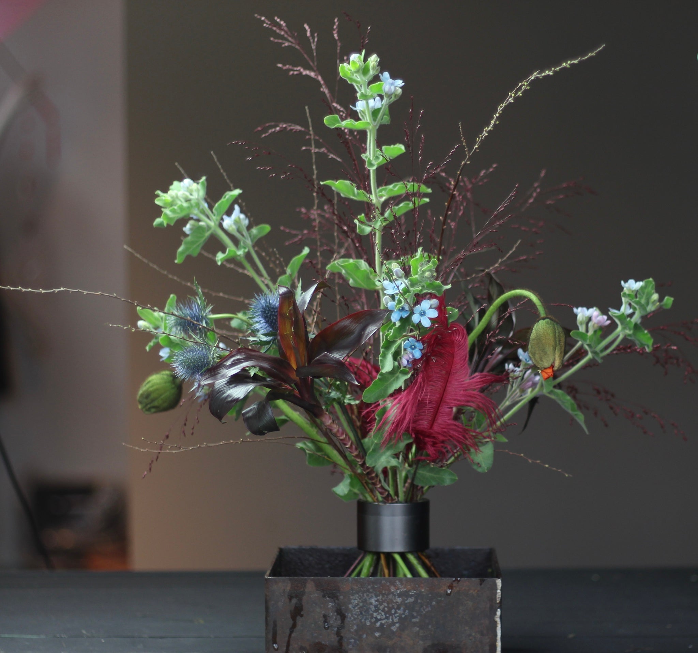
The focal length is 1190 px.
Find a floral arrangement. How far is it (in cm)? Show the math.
Pixel: (384, 307)
Opposite edges: (154, 223), (690, 374)
Size in pixels = sqrt((690 - 154)**2 + (374 - 223)**2) = 557 px
Real size ~ 44.5 cm
Depth = focal length * real size / size in pixels = 1190 * 44.5 / 557 = 95.1 cm
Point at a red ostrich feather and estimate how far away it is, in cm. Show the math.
Pixel: (441, 398)
Opposite edges: (423, 456), (462, 326)
Size in pixels = sqrt((462 - 423)**2 + (456 - 326)**2) = 136 px
Real size ~ 10.4 cm
Depth = focal length * real size / size in pixels = 1190 * 10.4 / 136 = 91.0 cm
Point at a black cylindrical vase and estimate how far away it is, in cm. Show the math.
Pixel: (392, 527)
Opposite edges: (357, 527), (428, 527)
Size in pixels = 428 - 357 = 71 px
Real size ~ 5.8 cm
Depth = focal length * real size / size in pixels = 1190 * 5.8 / 71 = 97.2 cm
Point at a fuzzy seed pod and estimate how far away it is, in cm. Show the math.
Pixel: (546, 344)
Opposite edges: (546, 316), (550, 375)
Size in pixels = sqrt((550 - 546)**2 + (375 - 316)**2) = 59 px
Real size ~ 4.3 cm
Depth = focal length * real size / size in pixels = 1190 * 4.3 / 59 = 86.7 cm
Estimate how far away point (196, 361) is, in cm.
92.0
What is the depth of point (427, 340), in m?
0.90
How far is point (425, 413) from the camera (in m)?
0.91
